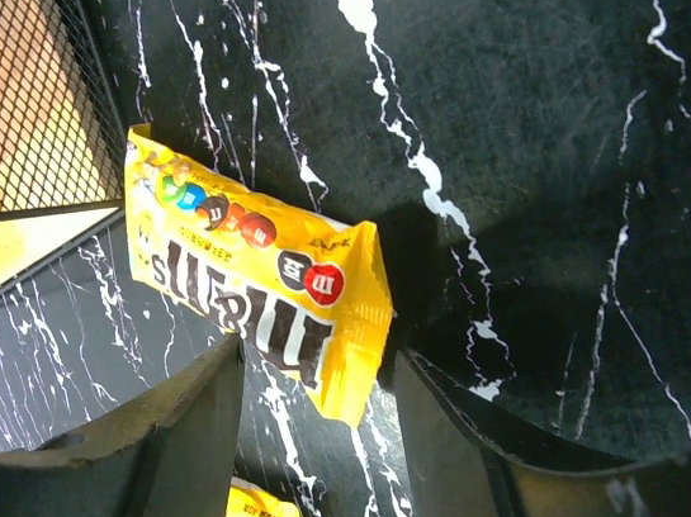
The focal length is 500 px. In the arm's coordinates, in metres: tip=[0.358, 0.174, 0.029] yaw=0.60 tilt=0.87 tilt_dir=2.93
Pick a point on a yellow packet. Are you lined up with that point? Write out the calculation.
Yellow packet: pixel (288, 279)
Where the gripper would land, going straight down: (314, 358)
Offset right in the image ≈ -0.006 m
Offset up in the image ≈ 0.025 m
Image right, in the arm's axes = (cos(yaw), sin(yaw)) = (cos(0.60), sin(0.60)) = (0.825, 0.565)
Image up, in the arm's axes = (-sin(yaw), cos(yaw)) = (-0.565, 0.825)
Move = offset right · image right + offset up · image up = -0.006 · (0.825, 0.565) + 0.025 · (-0.565, 0.825) = (-0.019, 0.017) m
Goal = tip + move = (0.358, 0.174) + (-0.019, 0.017) = (0.339, 0.191) m
Length of the move = √((-0.019)² + 0.017²) = 0.025 m
Lined up (within 0.02 m)? 0.025 ≥ 0.02, so no
